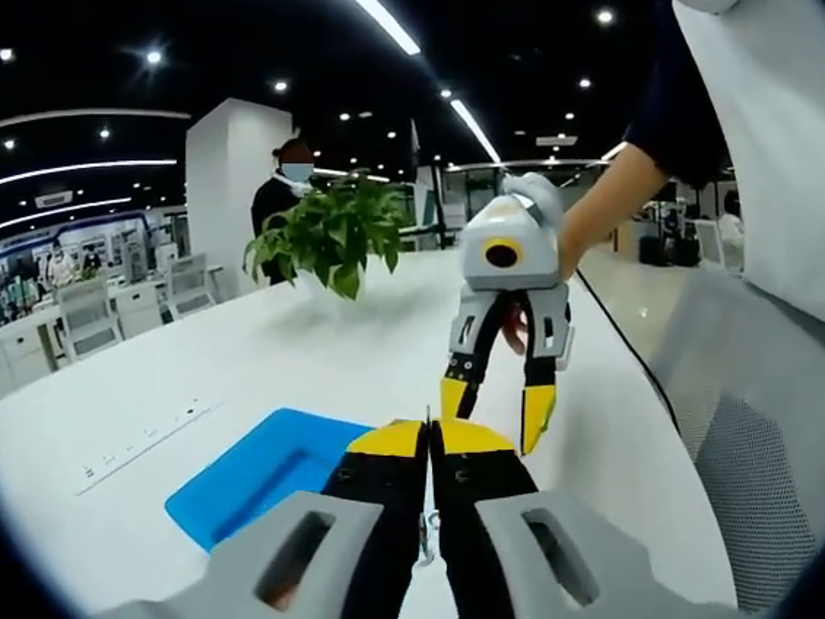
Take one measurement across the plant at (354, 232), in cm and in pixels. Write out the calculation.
True size ~ 31.6 cm
Endpoints: (282, 274), (399, 207)
Size in the image = sqrt((399 - 282)**2 + (274 - 207)**2) = 135 px
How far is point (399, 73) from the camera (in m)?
3.20
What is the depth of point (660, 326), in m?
2.36
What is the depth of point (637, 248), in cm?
452.2
